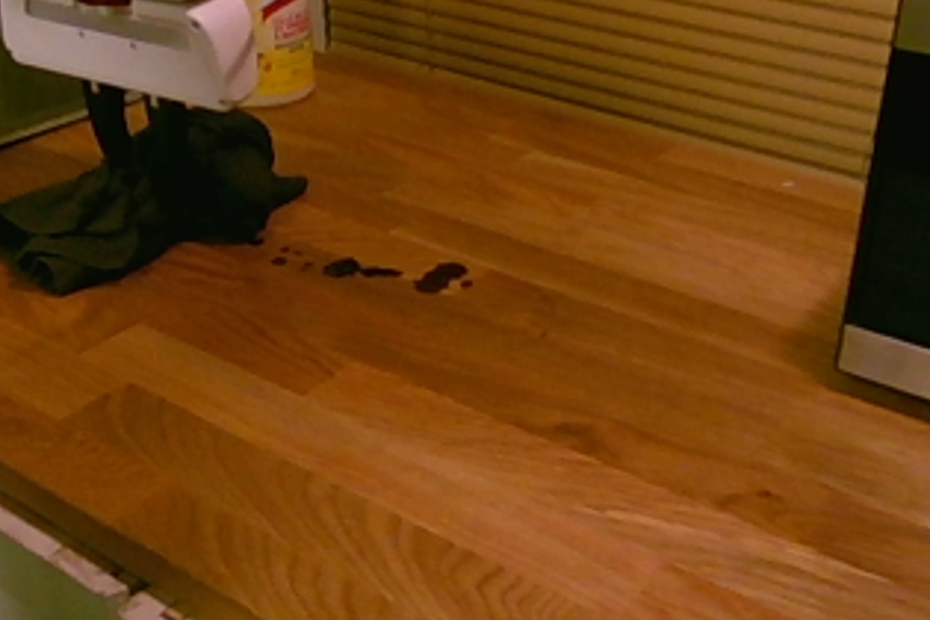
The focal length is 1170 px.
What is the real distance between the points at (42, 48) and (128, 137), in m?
0.083
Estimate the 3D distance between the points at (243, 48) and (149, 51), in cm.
6.8
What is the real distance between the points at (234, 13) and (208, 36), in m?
0.027
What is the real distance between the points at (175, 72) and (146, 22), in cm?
3.7
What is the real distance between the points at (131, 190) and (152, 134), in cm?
6.3
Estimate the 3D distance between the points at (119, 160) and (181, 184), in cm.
4.7
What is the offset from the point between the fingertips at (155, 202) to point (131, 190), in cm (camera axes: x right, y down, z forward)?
-1.6, -0.8, -0.6
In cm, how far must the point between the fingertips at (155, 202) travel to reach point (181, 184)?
3.1
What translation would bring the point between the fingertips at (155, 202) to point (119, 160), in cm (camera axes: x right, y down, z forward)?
-2.0, -2.8, -2.2
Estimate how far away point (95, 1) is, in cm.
76.3
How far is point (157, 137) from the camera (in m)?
0.827
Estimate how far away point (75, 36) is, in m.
0.804
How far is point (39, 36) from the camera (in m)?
0.819
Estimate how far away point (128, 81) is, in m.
0.802
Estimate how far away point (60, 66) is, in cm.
82.5
